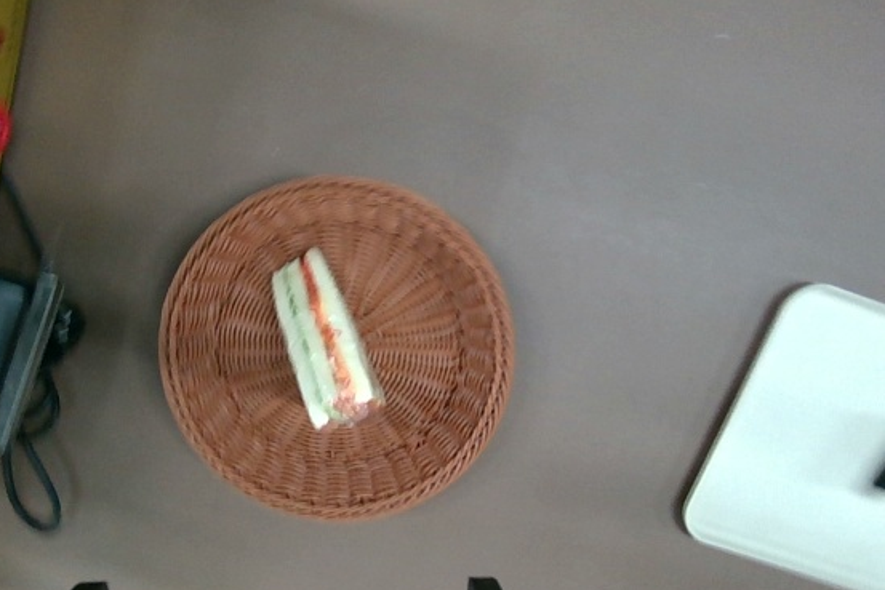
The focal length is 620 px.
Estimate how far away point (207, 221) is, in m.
0.547
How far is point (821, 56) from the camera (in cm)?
51.6
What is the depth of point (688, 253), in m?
0.552
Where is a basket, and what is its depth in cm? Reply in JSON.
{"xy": [221, 426], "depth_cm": 54.9}
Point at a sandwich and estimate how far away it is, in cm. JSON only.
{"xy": [325, 339], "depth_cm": 47.5}
